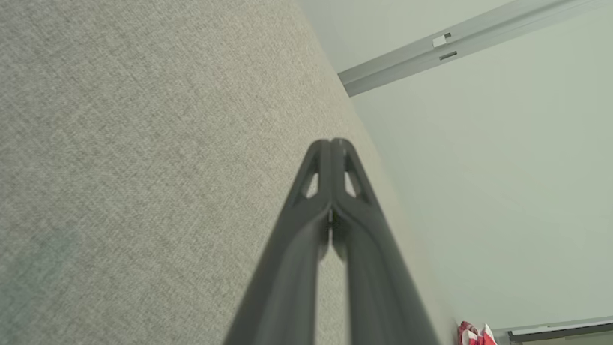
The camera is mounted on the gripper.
Q: Checking: how far is pixel <560, 27> from my camera right now?
A: 58.7 cm
Q: How distant is pixel <8, 271> from pixel <350, 66>?
A: 68.1 cm
Q: Ranking pixel <150, 14> and pixel <75, 137> by distance from the camera, which comes out farther?
A: pixel <150, 14>
Q: What distance is pixel <92, 125> from the camera at?
A: 14.4 cm
Q: Is it the case that pixel <350, 66> lies farther from the camera than pixel <567, 303>? Answer yes or no.
A: no
Q: Check whether the distance from the camera to pixel <8, 271> exceeds 5 cm. Answer yes or no.
A: yes
Q: Estimate how far pixel <92, 125> lies from pixel <75, 137> in the physical scene.
A: 0.8 cm
